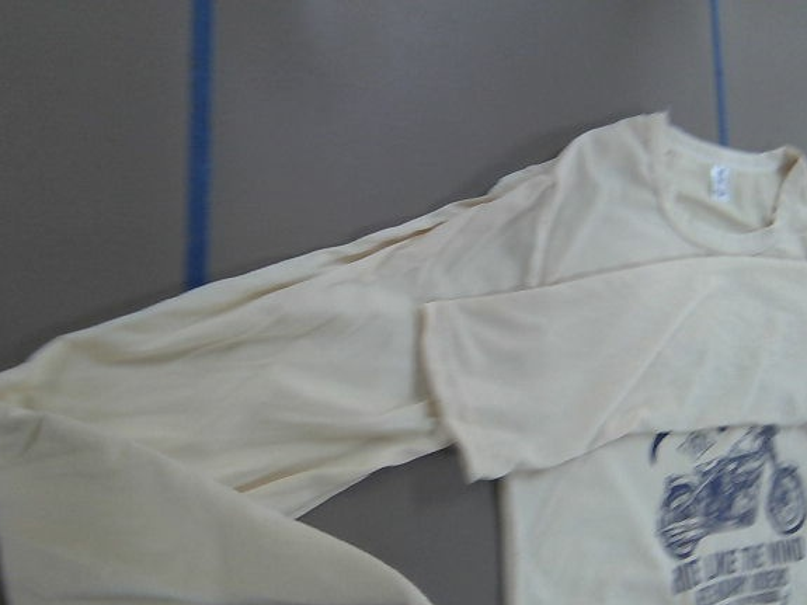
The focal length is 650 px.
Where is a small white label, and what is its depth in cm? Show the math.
Position in the image: (720, 174)
Opposite edges: (720, 164), (720, 201)
Size in pixels = 201 − 164 = 37 px
Real size ≈ 2.9 cm
Depth = focal length × real size / size in pixels = 650 × 2.9 / 37 = 50.9 cm
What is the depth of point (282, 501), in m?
0.311
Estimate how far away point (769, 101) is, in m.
0.546
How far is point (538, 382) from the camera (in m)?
0.390
